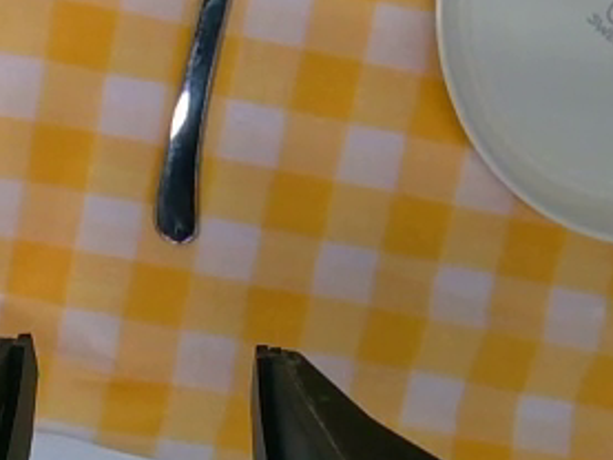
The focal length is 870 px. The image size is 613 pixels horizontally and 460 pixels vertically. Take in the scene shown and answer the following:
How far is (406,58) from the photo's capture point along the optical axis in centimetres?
37.3

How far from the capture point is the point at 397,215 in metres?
0.382

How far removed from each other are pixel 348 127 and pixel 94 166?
0.355ft

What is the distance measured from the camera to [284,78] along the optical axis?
366 mm

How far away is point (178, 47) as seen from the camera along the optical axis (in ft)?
1.172

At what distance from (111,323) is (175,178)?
6.9 cm

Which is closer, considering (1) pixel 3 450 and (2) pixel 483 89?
(1) pixel 3 450

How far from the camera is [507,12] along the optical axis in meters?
0.374

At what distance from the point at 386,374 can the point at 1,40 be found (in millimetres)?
215

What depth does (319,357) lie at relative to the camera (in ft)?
1.250

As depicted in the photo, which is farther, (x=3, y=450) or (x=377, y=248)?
(x=377, y=248)

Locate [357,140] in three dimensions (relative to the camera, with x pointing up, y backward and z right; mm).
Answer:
(37, -376, 20)

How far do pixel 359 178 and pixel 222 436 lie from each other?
125 mm

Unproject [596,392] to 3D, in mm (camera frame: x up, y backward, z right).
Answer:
(-73, -407, 127)

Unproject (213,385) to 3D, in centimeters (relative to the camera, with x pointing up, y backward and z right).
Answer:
(-6.7, -37.0, -4.0)

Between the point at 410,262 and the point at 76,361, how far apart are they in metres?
0.150

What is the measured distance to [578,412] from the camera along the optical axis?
16.00 inches

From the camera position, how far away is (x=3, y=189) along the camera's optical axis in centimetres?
34.9

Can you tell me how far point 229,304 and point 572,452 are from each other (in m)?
0.168

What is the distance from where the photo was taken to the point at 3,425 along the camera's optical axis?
0.130 meters
